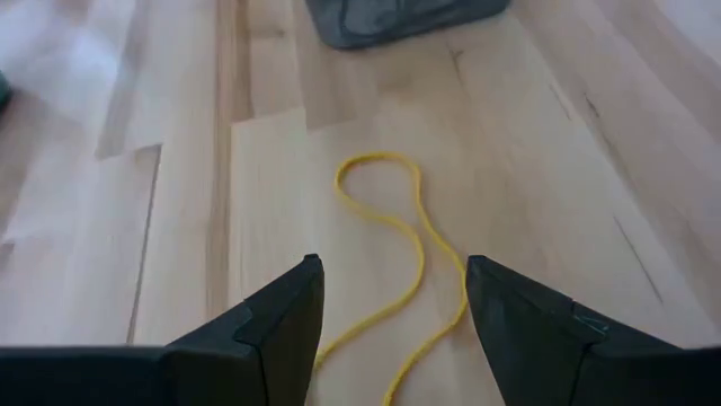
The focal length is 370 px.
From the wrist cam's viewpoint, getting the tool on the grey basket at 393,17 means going up.
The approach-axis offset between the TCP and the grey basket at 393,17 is 138 millimeters.
